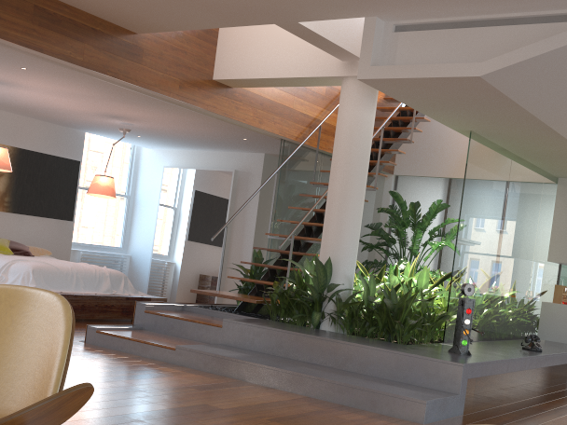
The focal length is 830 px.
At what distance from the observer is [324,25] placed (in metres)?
6.64

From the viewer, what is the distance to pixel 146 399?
4879 mm

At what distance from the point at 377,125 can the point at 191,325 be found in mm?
4972

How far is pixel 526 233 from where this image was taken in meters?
9.17

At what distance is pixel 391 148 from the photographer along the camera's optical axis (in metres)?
10.2

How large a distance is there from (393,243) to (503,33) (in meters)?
4.90

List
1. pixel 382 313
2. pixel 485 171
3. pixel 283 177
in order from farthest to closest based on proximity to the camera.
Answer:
pixel 283 177, pixel 485 171, pixel 382 313

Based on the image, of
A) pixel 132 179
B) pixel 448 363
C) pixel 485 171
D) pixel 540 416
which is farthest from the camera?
pixel 132 179

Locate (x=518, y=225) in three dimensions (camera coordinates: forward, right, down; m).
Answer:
(8.89, 2.44, 0.14)

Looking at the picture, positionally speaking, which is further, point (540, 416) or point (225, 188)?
point (225, 188)

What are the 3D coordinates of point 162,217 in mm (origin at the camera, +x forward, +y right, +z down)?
(12298, -1808, 75)

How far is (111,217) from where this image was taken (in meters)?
12.4

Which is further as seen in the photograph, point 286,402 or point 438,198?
point 438,198

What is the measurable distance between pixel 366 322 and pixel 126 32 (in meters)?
3.19

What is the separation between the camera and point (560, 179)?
996cm

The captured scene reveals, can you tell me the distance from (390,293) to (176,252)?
550 cm

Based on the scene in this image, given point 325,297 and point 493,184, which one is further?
point 493,184

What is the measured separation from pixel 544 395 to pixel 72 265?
5030mm

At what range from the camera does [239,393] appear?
18.1 ft

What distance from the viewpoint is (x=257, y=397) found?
5.48 meters

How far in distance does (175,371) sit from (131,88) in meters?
2.72

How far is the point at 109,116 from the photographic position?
32.1 ft

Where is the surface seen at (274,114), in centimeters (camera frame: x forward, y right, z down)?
(905, -10, -106)
